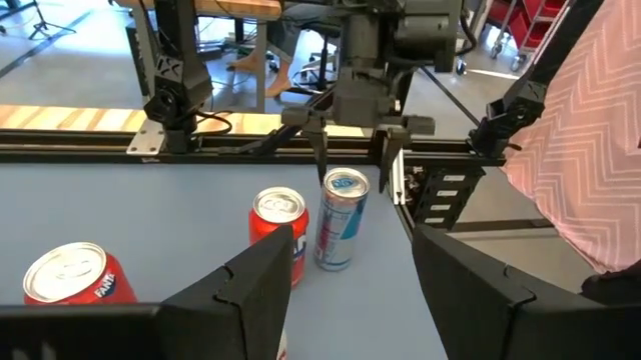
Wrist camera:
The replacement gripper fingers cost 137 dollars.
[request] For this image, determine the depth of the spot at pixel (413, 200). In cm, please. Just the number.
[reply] 70.7
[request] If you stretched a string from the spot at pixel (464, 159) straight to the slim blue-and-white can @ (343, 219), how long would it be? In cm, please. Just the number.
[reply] 39.1
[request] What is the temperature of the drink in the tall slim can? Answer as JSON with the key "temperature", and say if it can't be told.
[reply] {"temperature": "cannot tell from the photo"}
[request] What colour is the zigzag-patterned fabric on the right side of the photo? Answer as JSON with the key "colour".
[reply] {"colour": "pink"}
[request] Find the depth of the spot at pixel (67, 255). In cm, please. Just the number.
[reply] 25.9
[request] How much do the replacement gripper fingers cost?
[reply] 137 dollars
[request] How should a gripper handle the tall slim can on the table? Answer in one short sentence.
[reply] Grip it gently around the sides and keep it upright so it doesn't dent or spill.
